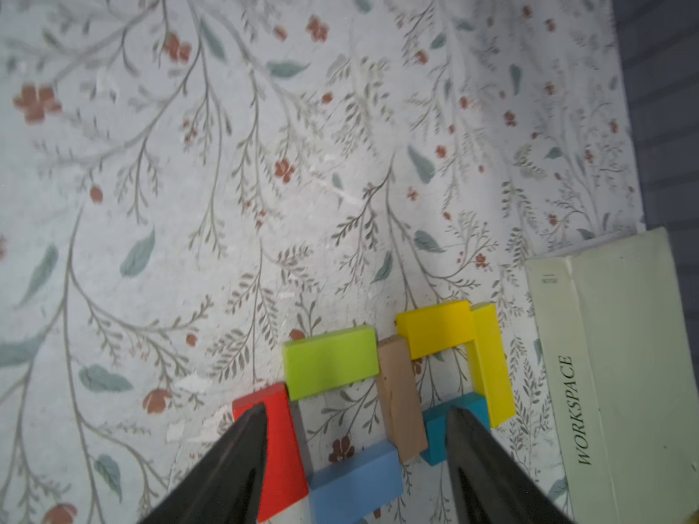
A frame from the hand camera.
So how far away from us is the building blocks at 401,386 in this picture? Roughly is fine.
205 millimetres.
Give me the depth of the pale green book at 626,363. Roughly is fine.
269 millimetres.
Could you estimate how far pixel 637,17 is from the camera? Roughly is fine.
401 millimetres.
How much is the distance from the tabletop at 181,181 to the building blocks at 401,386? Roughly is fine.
186 millimetres.
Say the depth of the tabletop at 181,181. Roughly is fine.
175 millimetres.
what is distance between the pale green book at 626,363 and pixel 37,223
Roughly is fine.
445 millimetres.
